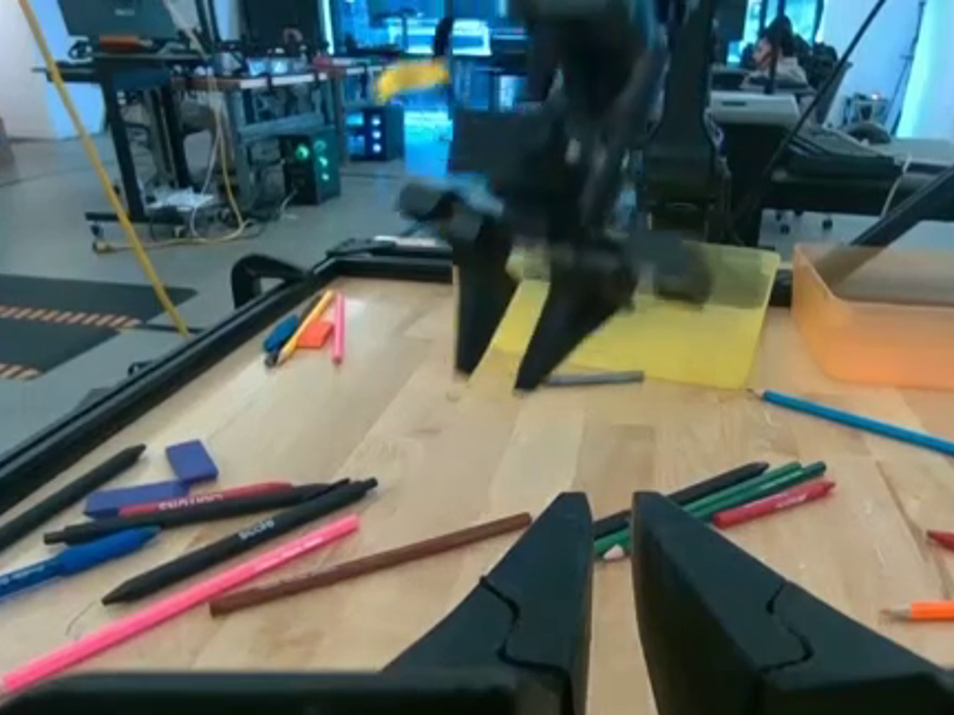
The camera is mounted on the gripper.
Distance of the blue eraser at (191, 460) from the lens? Report lengths in cm.

43 centimetres

Distance of the pink pencil at (204, 592) from the lens? Report lengths in cm.

33 centimetres

Say whether I should move up or down, in my camera's view, to point at the pink pencil at (204, 592).

down

Give the horizontal offset in the image from the fingertips to the blue eraser at (191, 460). Report lengths in cm.

left: 22 centimetres

Please report the left/right offset of the pink pencil at (204, 592) from the gripper. Report lengths in cm.

left: 17 centimetres

